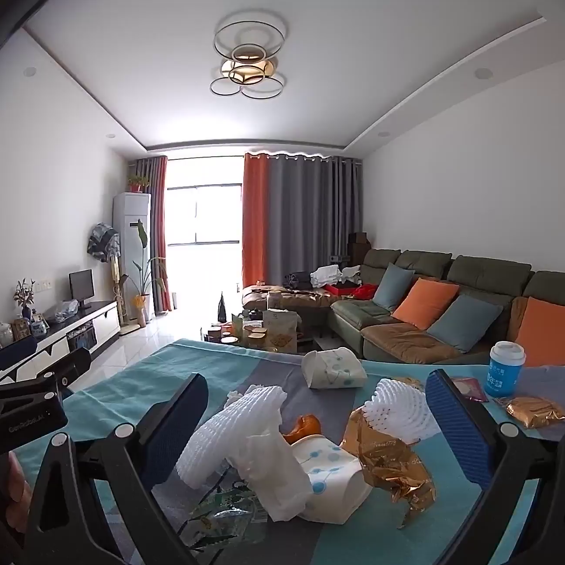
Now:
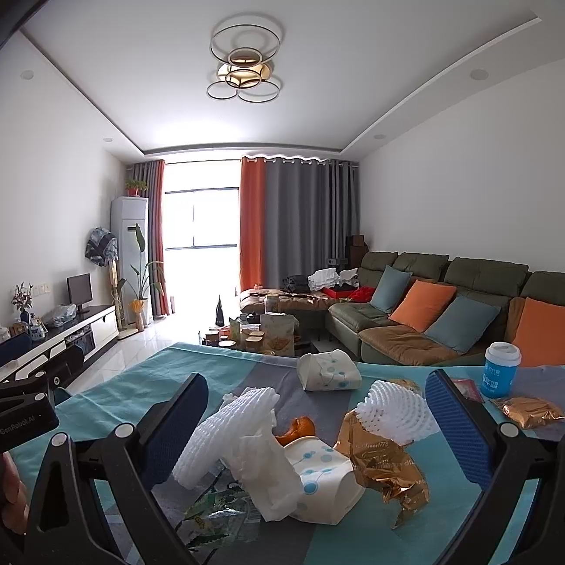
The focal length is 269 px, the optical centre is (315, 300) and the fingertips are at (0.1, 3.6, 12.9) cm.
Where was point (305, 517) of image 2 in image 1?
[312, 517]
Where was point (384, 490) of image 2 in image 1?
[393, 489]
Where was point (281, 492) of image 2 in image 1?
[289, 492]
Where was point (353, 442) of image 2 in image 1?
[362, 441]
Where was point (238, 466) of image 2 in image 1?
[245, 466]
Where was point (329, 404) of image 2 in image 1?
[334, 402]
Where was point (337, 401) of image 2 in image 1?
[342, 399]
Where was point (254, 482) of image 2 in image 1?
[262, 481]
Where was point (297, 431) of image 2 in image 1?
[303, 429]
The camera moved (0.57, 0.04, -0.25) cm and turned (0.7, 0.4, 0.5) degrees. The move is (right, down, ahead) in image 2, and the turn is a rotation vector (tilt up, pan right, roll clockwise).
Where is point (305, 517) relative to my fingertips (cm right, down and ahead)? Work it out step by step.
In image 1: (312, 517)
Lens distortion: too large to triangulate
Depth: about 15.0 cm
Right of the camera: about -0.7 cm
Down from the camera: about 16.0 cm
Offset = (right, down, depth) - fingertips = (-0.7, 16.0, 15.0) - (0.1, 3.6, 12.9) = (-0.8, 12.4, 2.1) cm
Would the fingertips close on that exact spot? no
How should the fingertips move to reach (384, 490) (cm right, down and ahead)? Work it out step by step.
In image 1: (393, 489)
Lens distortion: too large to triangulate
Depth: about 13.9 cm
Right of the camera: about 4.5 cm
Down from the camera: about 12.4 cm
Offset = (right, down, depth) - fingertips = (4.5, 12.4, 13.9) - (0.1, 3.6, 12.9) = (4.4, 8.8, 1.0) cm
Would the fingertips close on that exact spot? no
